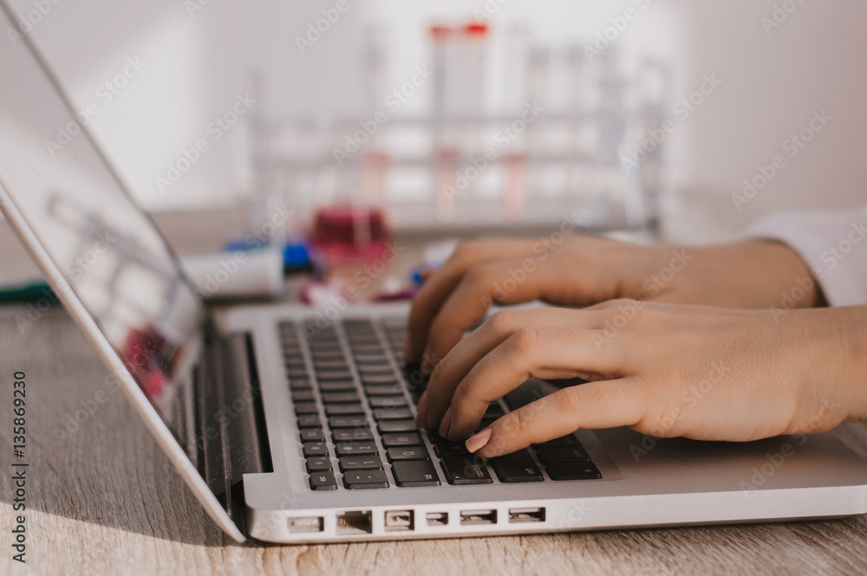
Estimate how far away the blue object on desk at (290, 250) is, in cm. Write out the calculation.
Edge pixels: (225, 250), (312, 253)
True size ≈ 9.8 cm
Size in the image = √((312 - 225)² + (253 - 250)²) = 87 px
Focal length ≈ 780 px
Depth = focal length · true size / size in the image = 780 · 9.8 / 87 = 87.9 cm
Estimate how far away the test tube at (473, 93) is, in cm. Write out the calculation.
Edge pixels: (476, 20), (473, 149)
True size ≈ 16.1 cm
Size in the image = √((476 - 473)² + (149 - 20)²) = 129 px
Depth = focal length · true size / size in the image = 780 · 16.1 / 129 = 97.3 cm
